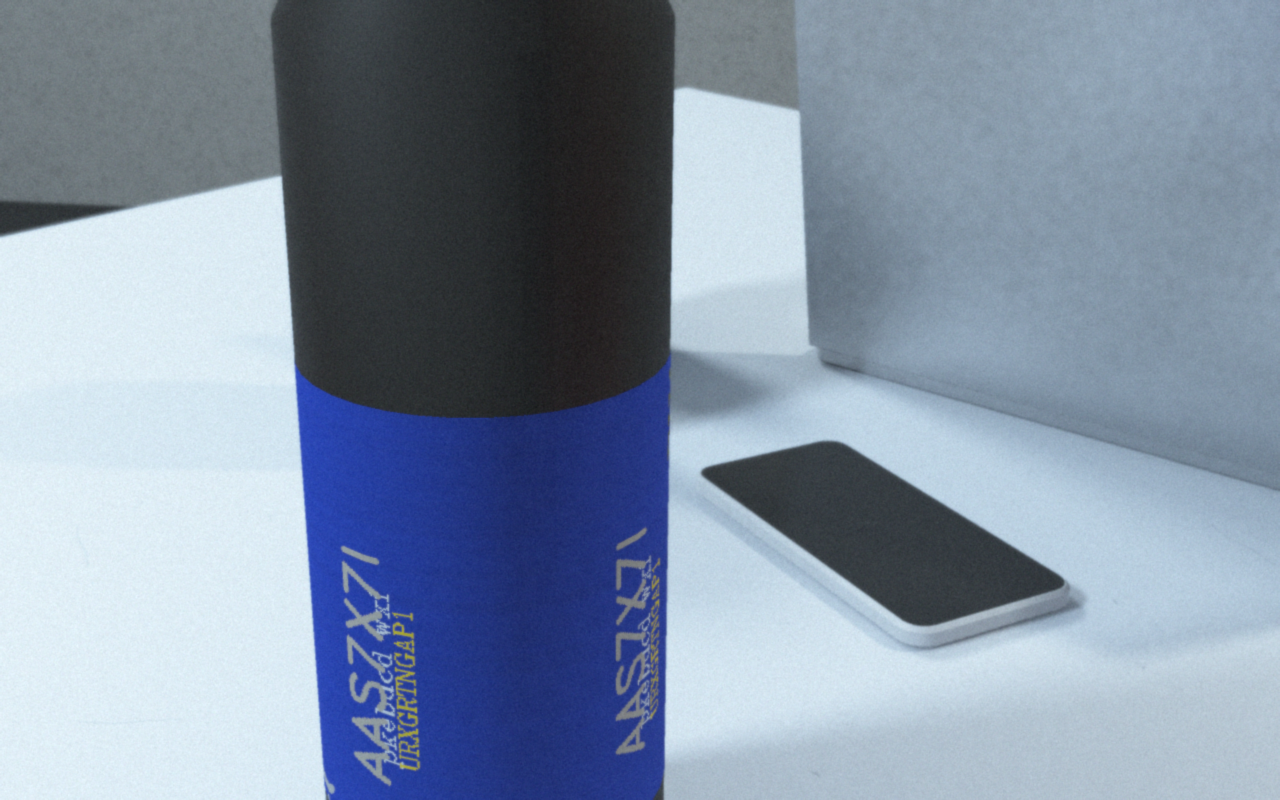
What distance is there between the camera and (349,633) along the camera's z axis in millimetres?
407

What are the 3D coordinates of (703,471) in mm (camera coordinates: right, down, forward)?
(25, 29, 704)

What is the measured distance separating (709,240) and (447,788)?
0.65 m

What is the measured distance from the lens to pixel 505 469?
0.38m

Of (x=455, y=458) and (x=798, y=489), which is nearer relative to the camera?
(x=455, y=458)

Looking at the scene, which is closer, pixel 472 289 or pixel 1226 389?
pixel 472 289

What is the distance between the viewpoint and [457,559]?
387 millimetres

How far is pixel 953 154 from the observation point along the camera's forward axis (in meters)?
0.74

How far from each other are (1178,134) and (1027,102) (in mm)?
64

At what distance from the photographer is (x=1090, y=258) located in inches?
28.34

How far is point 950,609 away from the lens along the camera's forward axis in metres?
0.60

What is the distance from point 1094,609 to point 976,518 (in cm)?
7.8

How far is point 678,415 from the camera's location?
2.557 feet

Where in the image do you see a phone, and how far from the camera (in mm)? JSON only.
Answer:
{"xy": [883, 543], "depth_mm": 646}

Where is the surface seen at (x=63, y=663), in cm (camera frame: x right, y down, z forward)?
(-18.9, 8.7, 57.9)

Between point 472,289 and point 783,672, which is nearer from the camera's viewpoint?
point 472,289

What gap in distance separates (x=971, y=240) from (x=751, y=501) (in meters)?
0.16

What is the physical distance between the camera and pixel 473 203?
35.7 centimetres
